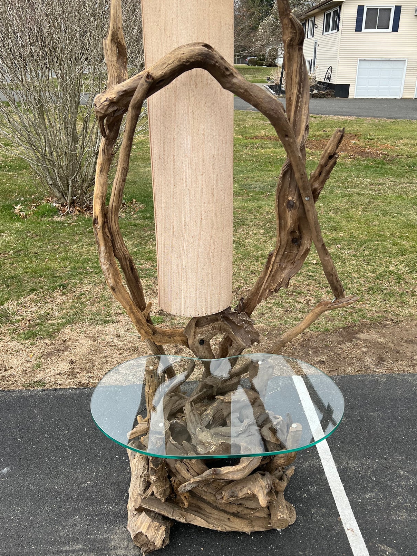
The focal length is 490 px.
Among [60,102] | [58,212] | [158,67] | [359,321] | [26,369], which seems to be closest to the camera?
[158,67]

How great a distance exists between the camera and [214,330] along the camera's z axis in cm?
274

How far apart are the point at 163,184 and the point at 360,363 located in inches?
103

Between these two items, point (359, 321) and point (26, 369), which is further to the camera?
point (359, 321)

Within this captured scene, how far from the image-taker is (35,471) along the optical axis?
301cm

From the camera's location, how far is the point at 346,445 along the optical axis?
127 inches

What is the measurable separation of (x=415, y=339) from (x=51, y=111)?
5.33 metres

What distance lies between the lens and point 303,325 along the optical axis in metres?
2.70

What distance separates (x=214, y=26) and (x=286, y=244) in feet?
3.62

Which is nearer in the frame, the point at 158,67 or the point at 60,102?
the point at 158,67

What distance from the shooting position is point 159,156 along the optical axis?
89.0 inches

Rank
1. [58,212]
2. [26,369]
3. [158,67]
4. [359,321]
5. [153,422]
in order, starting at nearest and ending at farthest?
[158,67] < [153,422] < [26,369] < [359,321] < [58,212]

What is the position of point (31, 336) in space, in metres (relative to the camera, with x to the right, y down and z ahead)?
(-1.61, 0.53, 4.53)

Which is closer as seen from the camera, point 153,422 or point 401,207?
point 153,422

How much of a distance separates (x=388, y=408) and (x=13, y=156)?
10649 mm

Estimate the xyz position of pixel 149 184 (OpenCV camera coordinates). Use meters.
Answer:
(-1.10, -1.74, 9.10)

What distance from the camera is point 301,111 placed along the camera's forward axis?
2340 mm

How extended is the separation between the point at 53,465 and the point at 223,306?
1.49 meters

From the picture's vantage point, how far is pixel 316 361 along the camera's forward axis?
4.14 m

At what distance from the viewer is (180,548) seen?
2.53 meters

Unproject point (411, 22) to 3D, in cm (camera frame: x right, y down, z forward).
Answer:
(895, -1127, 2120)

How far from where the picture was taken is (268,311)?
501cm

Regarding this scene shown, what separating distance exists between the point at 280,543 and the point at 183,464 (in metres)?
0.64
